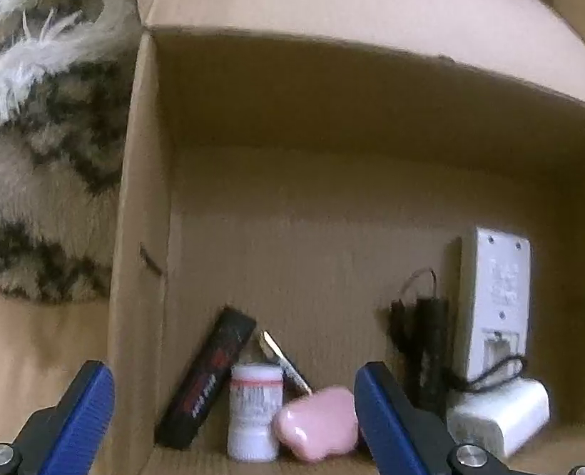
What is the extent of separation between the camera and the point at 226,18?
0.529ft

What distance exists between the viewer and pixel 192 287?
0.23m

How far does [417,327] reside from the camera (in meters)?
0.24

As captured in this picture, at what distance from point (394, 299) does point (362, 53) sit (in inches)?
5.61

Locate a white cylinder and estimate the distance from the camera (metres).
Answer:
(500, 415), 0.188 metres

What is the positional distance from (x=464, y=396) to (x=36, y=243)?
25.4cm

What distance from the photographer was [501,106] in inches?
7.90

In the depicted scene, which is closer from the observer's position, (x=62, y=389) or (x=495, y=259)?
(x=62, y=389)

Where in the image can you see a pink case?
(316, 426)

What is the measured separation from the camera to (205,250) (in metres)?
0.24

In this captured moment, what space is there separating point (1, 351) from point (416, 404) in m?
0.24

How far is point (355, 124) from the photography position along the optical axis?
230mm

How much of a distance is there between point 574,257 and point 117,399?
11.67 inches

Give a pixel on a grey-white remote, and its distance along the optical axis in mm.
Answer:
(493,308), 241 mm

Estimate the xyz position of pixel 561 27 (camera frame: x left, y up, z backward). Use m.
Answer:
(-0.198, 0.149, -0.246)

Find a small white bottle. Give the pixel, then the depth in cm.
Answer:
(255, 411), 20.2 cm

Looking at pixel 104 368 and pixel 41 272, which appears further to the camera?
pixel 41 272

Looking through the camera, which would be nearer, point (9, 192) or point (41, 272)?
point (9, 192)

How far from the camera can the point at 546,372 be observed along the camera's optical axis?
25.8cm

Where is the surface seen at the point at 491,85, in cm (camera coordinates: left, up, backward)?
(-9.5, 7.1, -18.4)

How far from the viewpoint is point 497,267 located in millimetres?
247
